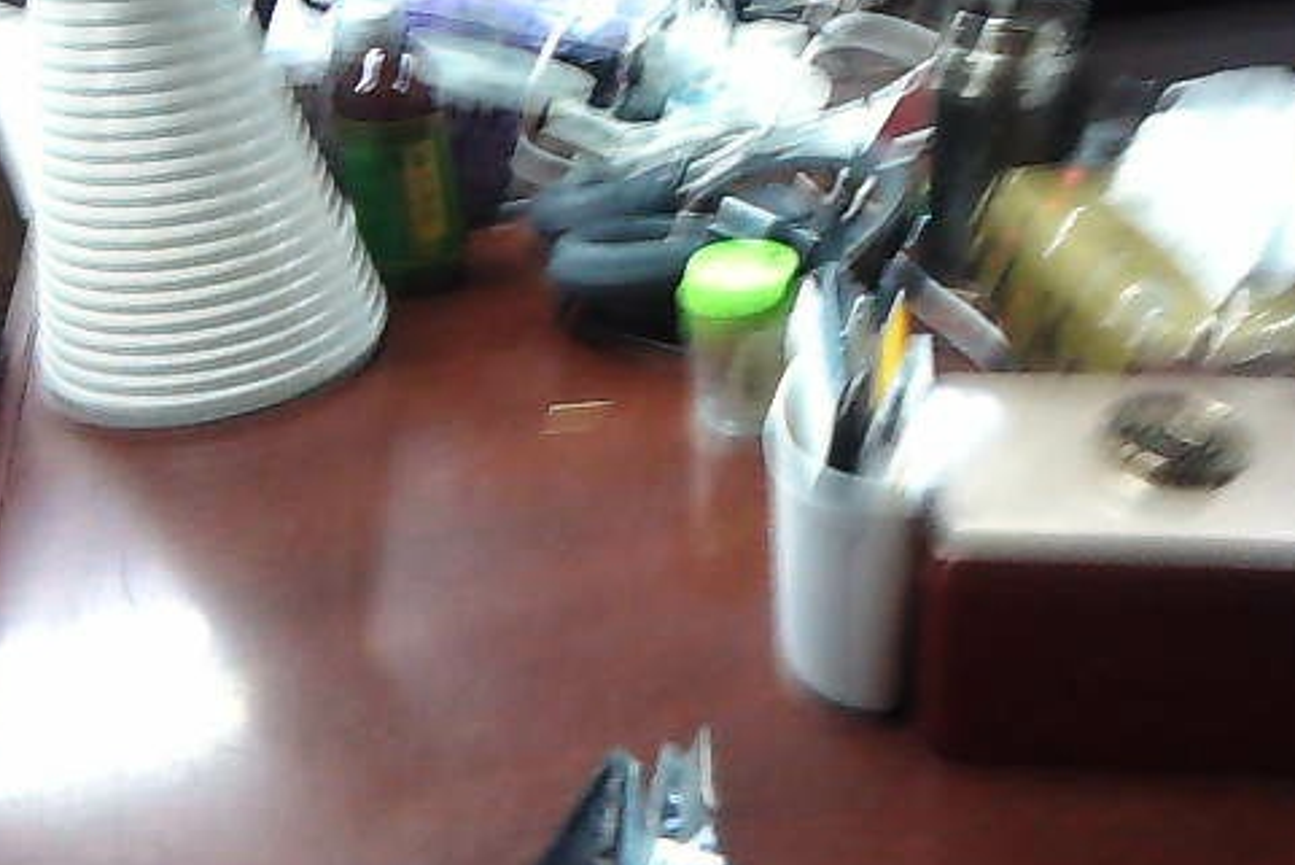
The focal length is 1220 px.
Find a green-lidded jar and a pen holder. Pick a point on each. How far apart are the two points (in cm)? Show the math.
Green-lidded jar: at (736, 292), depth ≈ 53.6 cm
Pen holder: at (844, 553), depth ≈ 38.3 cm
Difference across the image ≈ 9.1 cm
Depth difference = 53.6 − 38.3 = 15.3 cm
Total distance = √(difference across the image² + depth difference²) = √(9.1² + 15.3²) = 17.8 cm
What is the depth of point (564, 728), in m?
0.414
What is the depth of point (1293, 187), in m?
0.498
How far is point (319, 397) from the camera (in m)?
0.614
